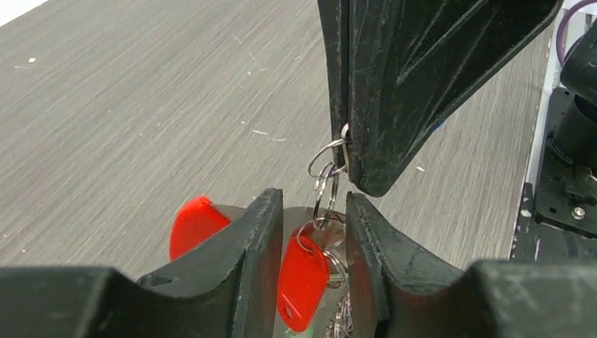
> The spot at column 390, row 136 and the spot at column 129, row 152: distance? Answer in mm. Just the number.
382
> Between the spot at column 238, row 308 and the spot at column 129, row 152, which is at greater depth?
spot at column 129, row 152
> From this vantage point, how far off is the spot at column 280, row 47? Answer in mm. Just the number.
566
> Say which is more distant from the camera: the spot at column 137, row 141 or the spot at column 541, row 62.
spot at column 541, row 62
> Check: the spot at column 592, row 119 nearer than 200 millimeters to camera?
Nope.
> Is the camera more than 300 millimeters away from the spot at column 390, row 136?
Nope.
